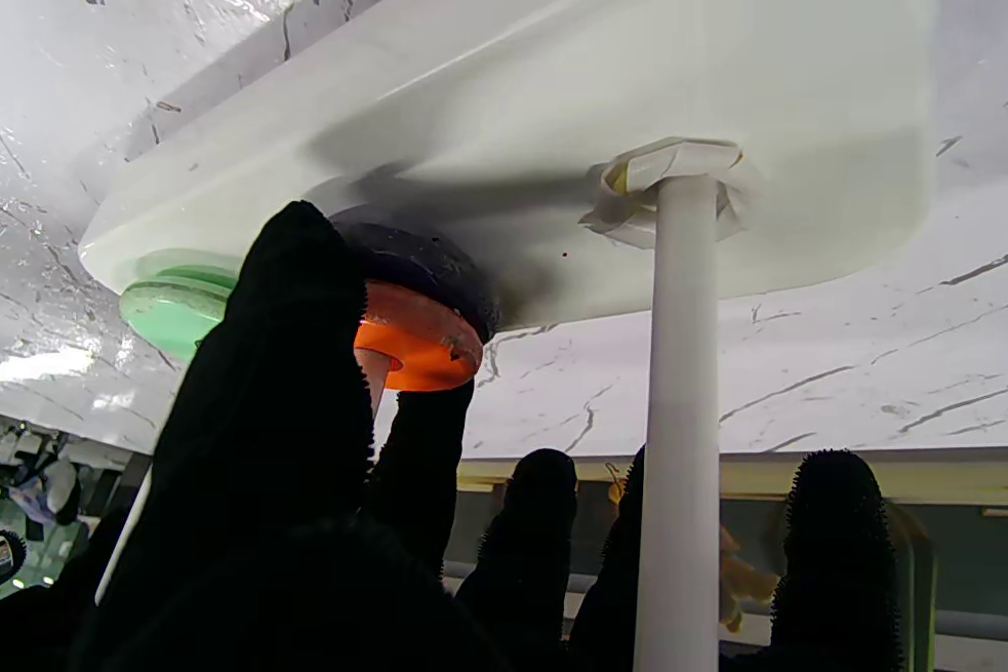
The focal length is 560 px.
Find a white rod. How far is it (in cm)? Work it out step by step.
Location: (679, 529)
Endpoints: (648, 424), (717, 424)
Apparent size = 717 - 648 = 69 px
Real size ≈ 1.0 cm
Distance from the camera = focal length * real size / apparent size = 560 * 1.0 / 69 = 8.1 cm
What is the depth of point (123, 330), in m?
0.321
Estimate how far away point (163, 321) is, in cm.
16.3
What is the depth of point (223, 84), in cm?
14.1
